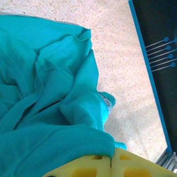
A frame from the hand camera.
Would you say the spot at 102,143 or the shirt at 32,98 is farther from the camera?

The more distant is the shirt at 32,98.

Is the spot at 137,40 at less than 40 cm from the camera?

no

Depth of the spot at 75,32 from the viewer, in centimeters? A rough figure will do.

41 cm, roughly.

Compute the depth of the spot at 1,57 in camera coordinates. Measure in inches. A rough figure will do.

Around 10 in.

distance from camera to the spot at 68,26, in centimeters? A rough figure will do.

40 cm from the camera.

